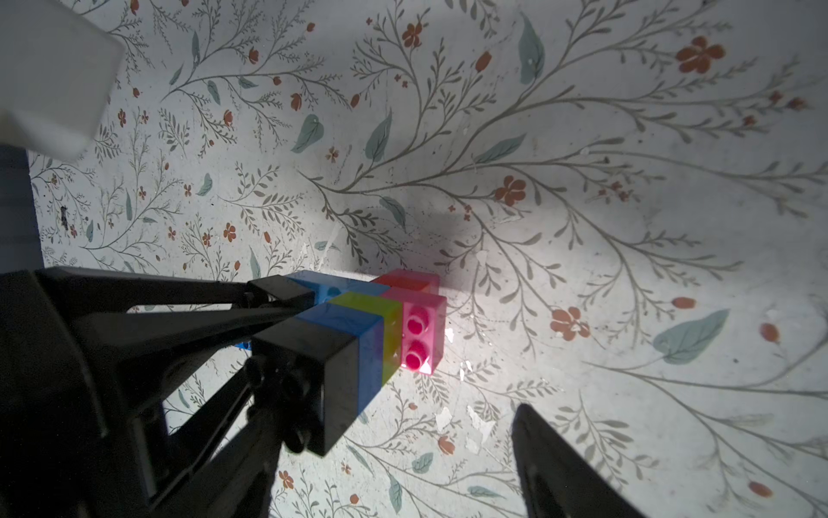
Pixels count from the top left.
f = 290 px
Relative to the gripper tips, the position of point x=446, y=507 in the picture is lower.
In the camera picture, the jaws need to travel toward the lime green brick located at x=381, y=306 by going up.
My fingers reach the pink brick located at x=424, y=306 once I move 9 mm to the right, 8 mm up and 47 mm forward.
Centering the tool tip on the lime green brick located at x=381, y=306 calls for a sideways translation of 10 mm to the left.
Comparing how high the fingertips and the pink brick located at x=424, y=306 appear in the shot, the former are lower.
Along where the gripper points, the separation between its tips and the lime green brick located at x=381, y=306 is 42 mm.
